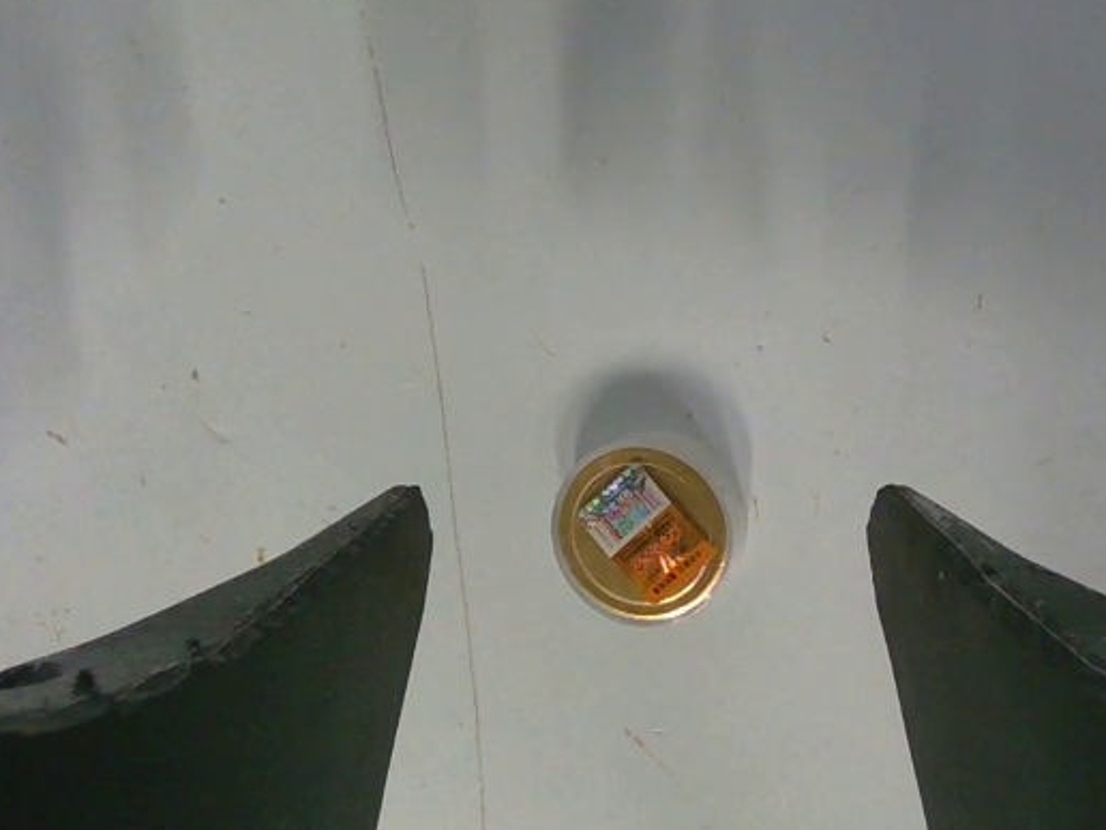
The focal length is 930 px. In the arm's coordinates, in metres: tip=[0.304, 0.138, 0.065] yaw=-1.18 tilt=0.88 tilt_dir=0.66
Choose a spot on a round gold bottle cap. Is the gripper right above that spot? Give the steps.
Round gold bottle cap: pixel (603, 580)
Going straight down, the gripper lands at: (711, 475)
Offset right in the picture ≈ -0.023 m
Offset up in the picture ≈ -0.023 m
Picture right, in the arm's axes = (cos(yaw), sin(yaw)) = (cos(-1.18), sin(-1.18)) = (0.381, -0.925)
Picture up, in the arm's axes = (-sin(yaw), cos(yaw)) = (0.925, 0.381)
Move = offset right * picture right + offset up * picture up = -0.023 * (0.381, -0.925) + (-0.023) * (0.925, 0.381) = (-0.030, 0.013) m
Target = tip + move = (0.304, 0.138) + (-0.030, 0.013) = (0.274, 0.151) m
Distance to move = sqrt((-0.030)^2 + 0.013^2) = 0.033 m
Lined up (within 0.02 m)? 0.033 >= 0.02, so no
